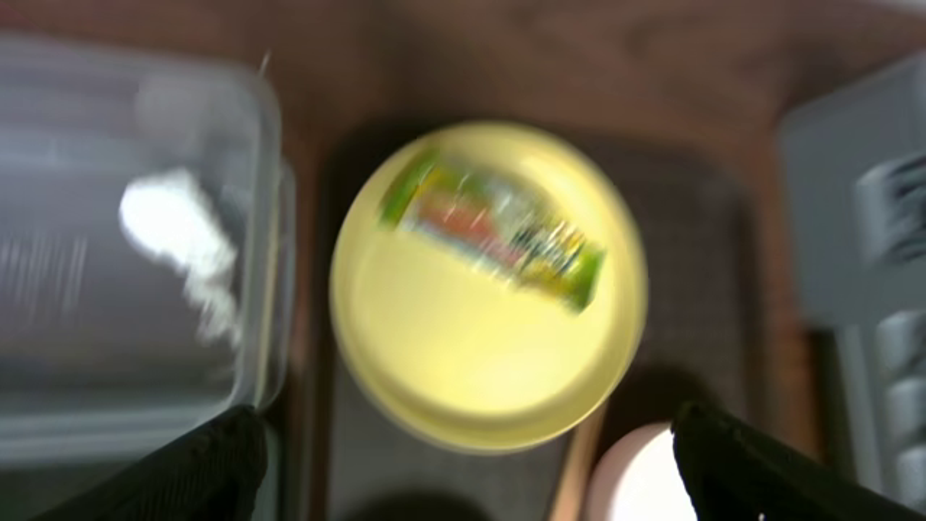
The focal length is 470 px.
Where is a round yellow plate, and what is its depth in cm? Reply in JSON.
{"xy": [483, 363], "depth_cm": 28.1}
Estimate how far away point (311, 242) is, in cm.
26.7
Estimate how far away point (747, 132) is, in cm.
36.8
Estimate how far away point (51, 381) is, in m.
0.222
